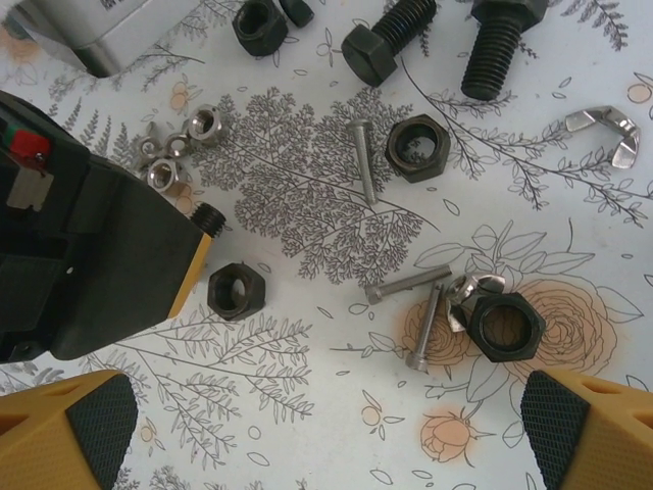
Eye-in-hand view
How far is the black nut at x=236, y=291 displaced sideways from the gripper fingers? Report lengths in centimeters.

4.4 cm left or so.

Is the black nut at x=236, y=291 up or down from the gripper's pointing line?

It's down.

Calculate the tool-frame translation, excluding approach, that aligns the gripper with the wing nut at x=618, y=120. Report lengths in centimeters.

The gripper should go 10.1 cm right and 4.9 cm up.

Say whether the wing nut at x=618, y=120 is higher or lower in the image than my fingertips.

In the image, the wing nut at x=618, y=120 appears higher than the fingertips.

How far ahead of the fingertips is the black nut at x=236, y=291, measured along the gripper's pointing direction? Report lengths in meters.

The black nut at x=236, y=291: 0.093 m.

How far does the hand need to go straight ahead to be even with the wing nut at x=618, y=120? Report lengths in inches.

2.9 in ahead.

